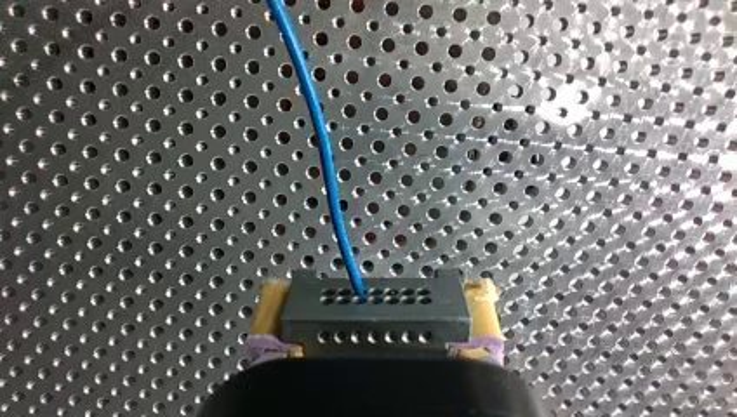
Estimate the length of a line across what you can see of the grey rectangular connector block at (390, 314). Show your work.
True size ≈ 4.1 cm
Opposite edges: (282, 314), (468, 314)
Size in pixels = 468 − 282 = 186 px
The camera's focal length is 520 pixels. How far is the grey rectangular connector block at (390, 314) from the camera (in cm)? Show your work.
Distance from the camera = focal length × true size ÷ size in pixels = 520 × 4.1 ÷ 186 = 11.5 cm
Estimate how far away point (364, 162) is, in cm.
33.6
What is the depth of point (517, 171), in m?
0.335
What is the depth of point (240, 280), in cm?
35.3
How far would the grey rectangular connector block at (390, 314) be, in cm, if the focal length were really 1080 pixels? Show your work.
Distance from the camera = focal length × true size ÷ size in pixels = 1080 × 4.1 ÷ 186 = 23.8 cm
